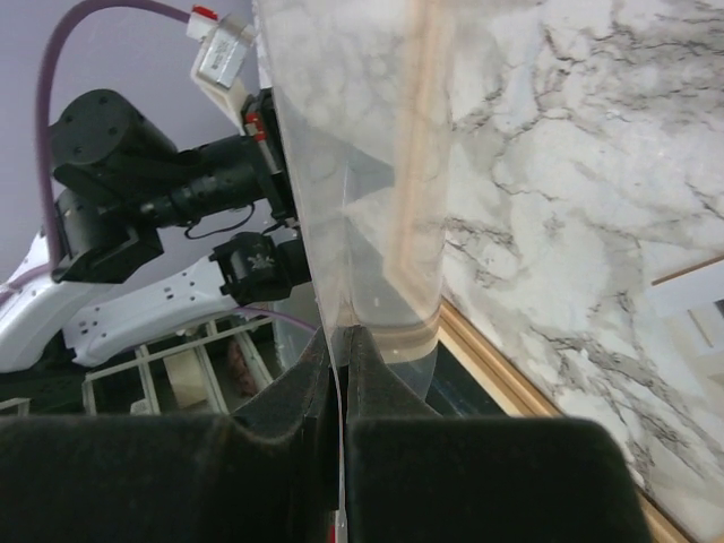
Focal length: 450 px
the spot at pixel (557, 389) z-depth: 32 cm
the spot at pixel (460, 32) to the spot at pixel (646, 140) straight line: 15 cm
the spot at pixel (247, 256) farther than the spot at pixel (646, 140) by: 34 cm
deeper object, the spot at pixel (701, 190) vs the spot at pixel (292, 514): the spot at pixel (701, 190)
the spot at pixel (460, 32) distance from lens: 30 cm
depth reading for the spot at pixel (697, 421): 23 cm
